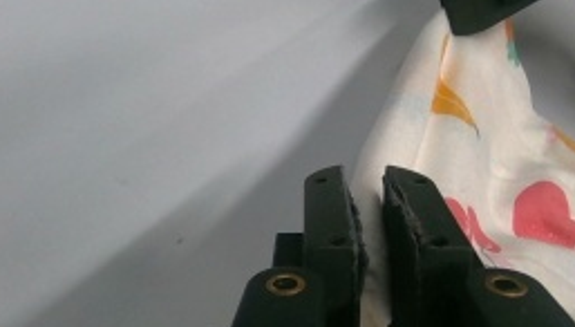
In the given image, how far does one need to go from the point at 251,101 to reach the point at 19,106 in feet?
0.213

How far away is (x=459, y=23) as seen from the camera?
184 millimetres

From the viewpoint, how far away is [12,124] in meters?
0.127

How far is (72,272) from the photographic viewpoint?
11.4 cm

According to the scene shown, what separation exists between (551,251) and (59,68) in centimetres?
16.4

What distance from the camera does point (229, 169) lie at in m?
0.144

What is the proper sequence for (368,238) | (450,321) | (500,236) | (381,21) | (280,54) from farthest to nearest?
(381,21) > (280,54) > (500,236) > (368,238) > (450,321)

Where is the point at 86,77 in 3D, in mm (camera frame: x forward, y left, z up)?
(142, 57, 24)

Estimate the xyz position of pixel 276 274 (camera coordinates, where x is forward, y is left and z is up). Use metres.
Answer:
(0.074, 0.002, -0.017)

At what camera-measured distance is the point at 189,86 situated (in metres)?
0.153

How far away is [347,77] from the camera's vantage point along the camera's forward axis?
183mm

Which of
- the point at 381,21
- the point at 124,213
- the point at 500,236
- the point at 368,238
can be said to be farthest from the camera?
the point at 381,21

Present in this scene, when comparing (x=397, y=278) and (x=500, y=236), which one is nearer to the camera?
(x=397, y=278)

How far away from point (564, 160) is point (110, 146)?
6.56 inches

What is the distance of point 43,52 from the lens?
0.141 m

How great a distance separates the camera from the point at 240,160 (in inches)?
5.81

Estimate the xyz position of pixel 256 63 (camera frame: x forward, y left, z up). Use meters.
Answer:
(0.169, 0.010, 0.034)

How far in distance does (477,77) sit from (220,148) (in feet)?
0.345

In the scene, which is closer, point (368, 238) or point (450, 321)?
point (450, 321)

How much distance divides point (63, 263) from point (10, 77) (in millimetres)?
54

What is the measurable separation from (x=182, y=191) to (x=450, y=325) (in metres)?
0.083

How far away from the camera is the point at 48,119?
0.131 m

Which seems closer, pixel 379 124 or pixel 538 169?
pixel 379 124
